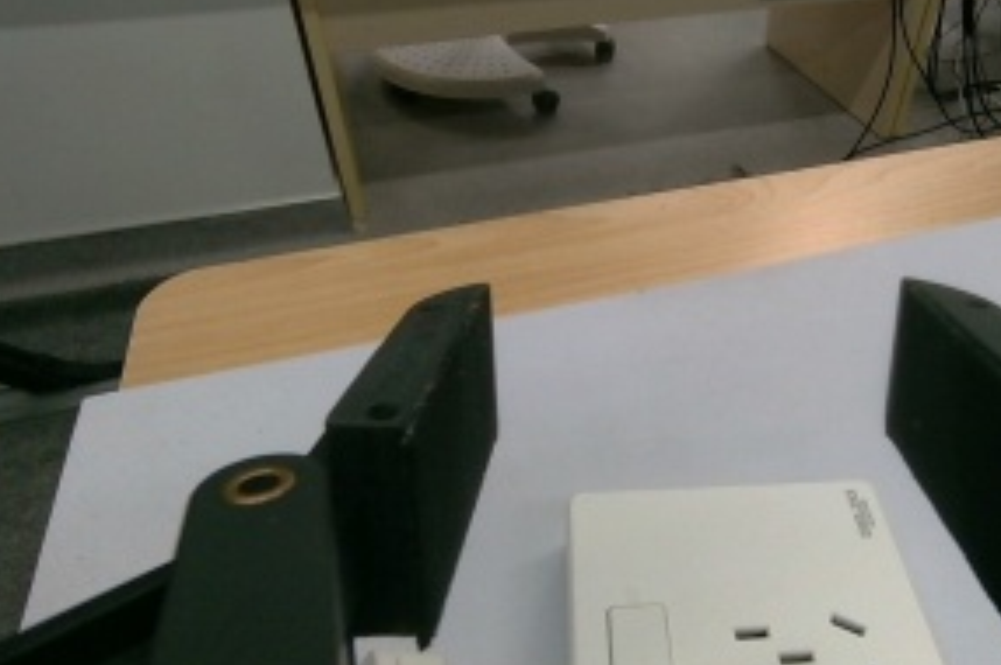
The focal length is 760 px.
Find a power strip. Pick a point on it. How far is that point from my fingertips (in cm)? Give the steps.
Where the fingertips would meet: pixel (677, 344), depth ≈ 11.4 cm
Power strip: pixel (743, 600), depth ≈ 18.5 cm
Ahead = object depth - fingertip depth = 18.5 - 11.4 = 7.1 cm
Right of the fingertips ≈ 2.2 cm
Down from the fingertips ≈ 6.7 cm
Distance = √(ahead² + right² + down²) = √(7.1² + 2.2² + 6.7²) = 10.0 cm
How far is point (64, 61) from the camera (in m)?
1.123
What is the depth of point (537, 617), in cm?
20.6
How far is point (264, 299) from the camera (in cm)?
33.8
